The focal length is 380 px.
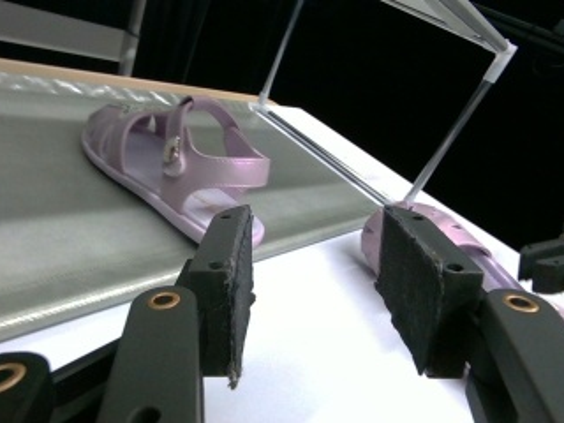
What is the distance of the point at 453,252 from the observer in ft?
0.259

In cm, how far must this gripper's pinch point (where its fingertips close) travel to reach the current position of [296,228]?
19.9

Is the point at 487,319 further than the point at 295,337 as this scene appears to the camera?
No

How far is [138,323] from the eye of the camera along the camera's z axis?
0.203ft

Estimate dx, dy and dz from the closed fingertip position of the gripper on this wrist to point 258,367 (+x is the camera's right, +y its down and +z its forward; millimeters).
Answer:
(-22, 72, 81)

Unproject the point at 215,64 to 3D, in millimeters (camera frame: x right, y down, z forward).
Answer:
(-310, -692, 1798)

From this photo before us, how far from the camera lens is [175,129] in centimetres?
23.4

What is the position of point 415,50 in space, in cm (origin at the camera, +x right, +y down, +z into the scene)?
(43.9, -53.2, 125.4)

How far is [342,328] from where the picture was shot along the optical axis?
0.794ft

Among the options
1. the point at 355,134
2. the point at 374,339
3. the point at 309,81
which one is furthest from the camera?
the point at 309,81

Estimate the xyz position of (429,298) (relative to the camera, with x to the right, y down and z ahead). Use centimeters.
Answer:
(3.0, 1.8, 7.7)

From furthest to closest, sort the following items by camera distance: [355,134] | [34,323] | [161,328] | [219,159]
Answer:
[355,134] > [219,159] > [34,323] > [161,328]

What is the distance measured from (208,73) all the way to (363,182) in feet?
5.161

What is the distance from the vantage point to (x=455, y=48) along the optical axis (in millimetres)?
1176

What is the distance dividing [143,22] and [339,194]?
179.0 centimetres

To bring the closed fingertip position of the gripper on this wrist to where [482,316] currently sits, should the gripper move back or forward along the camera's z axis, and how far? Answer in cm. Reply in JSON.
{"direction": "back", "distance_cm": 4.5}

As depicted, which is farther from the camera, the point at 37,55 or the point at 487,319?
the point at 37,55

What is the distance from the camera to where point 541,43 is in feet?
3.523

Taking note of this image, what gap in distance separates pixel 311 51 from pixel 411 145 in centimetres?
57.5

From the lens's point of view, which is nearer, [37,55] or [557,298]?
[557,298]

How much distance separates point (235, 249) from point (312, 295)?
0.184 m

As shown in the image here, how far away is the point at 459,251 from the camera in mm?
80

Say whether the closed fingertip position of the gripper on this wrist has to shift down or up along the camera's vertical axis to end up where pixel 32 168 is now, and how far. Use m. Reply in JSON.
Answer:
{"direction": "up", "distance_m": 0.036}

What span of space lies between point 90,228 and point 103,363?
182 mm

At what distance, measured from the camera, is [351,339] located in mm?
238

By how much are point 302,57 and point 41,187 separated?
148.3 centimetres

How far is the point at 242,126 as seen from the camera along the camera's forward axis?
0.463 metres
